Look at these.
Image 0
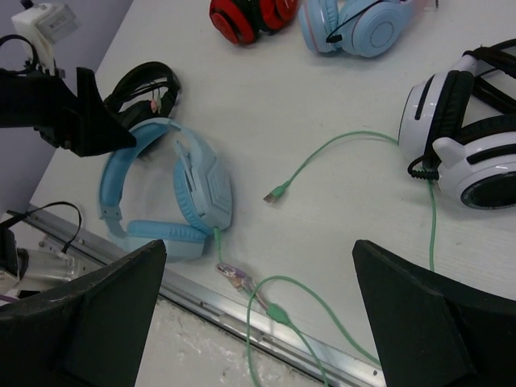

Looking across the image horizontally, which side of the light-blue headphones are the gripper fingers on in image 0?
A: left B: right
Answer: A
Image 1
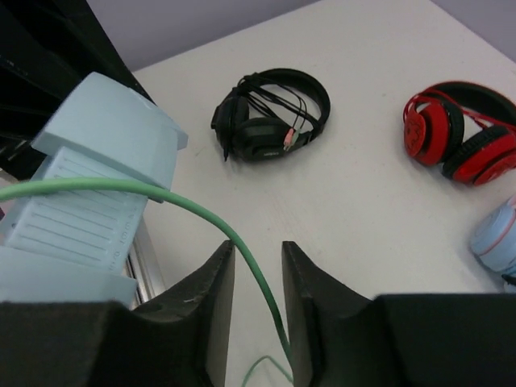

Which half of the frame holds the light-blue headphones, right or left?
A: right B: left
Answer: A
